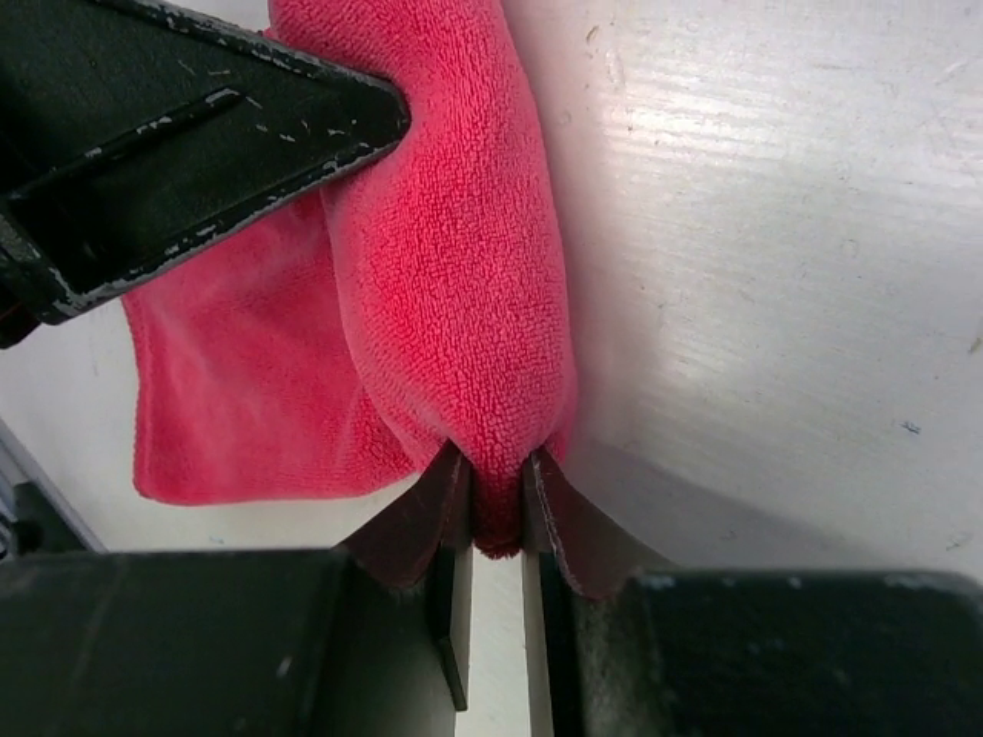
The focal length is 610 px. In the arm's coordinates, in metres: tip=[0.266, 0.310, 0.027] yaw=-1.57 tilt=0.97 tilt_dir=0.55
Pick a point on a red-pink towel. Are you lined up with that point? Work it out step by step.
Red-pink towel: at (380, 321)
Where the gripper would land if it went straight down: (538, 439)
Offset right in the picture ~ -0.017 m
Offset up in the picture ~ 0.032 m
Picture right, in the arm's axes = (cos(yaw), sin(yaw)) = (cos(-1.57), sin(-1.57)) = (0.001, -1.000)
Picture up, in the arm's axes = (-sin(yaw), cos(yaw)) = (1.000, 0.001)
Move = offset right * picture right + offset up * picture up = -0.017 * (0.001, -1.000) + 0.032 * (1.000, 0.001) = (0.032, 0.017) m
Target = tip + move = (0.266, 0.310) + (0.032, 0.017) = (0.298, 0.327) m
Distance to move = sqrt(0.032**2 + 0.017**2) = 0.036 m
Lined up (within 0.02 m)? 0.036 >= 0.02, so no
